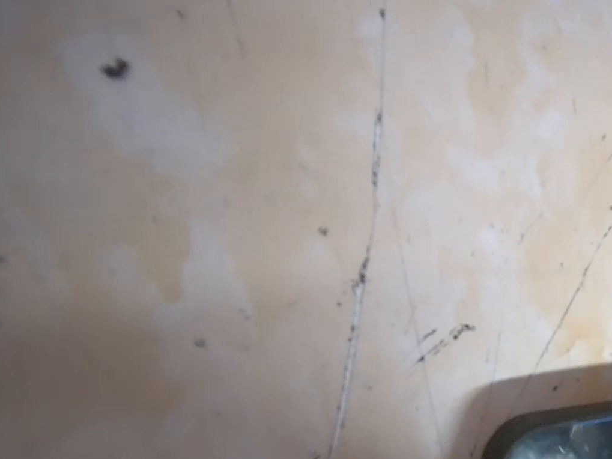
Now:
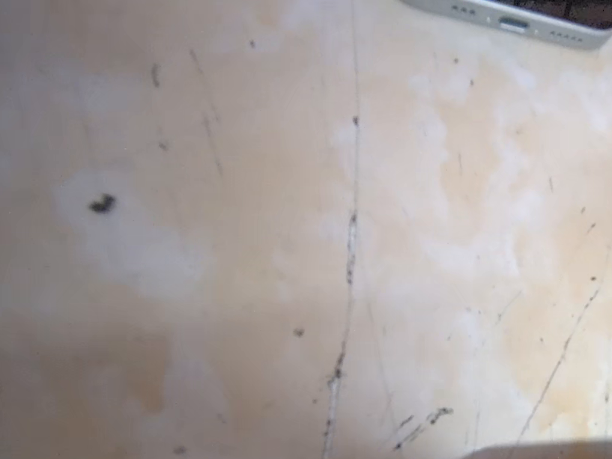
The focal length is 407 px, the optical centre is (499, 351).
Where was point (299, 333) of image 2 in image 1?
[324, 232]
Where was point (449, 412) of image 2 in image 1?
[471, 329]
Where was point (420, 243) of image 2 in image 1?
[445, 152]
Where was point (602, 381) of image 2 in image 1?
out of view
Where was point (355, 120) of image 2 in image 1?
[382, 13]
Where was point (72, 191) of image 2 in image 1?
[82, 50]
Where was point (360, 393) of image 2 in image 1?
[383, 301]
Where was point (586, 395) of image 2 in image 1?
[602, 324]
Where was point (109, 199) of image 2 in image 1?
[122, 65]
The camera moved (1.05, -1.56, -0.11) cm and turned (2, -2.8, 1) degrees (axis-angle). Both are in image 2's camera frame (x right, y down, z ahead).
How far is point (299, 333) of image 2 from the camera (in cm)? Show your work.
Same point in image 1: (324, 232)
Lens distortion: small, but non-square pixels can throw off triangulation
Depth by eye ≈ 8.7 cm
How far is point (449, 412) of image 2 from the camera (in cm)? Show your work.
Same point in image 1: (471, 329)
Lens distortion: small
With the camera's turn undone = (471, 329) rotated by (-2, 2.8, -1) degrees = (491, 344)
Shift in y = 344 − 412 = -68 px
Pixels from centre = 344 − 351 = -7 px
Depth = (focal length × move down − pixels from centre × move ahead) / shift = (407 × (-1.56) − (-7) × (-0.11)) / (-68) = (-634.92 − 0.77) / (-68) = -635.69 / (-68) = 9.3 cm
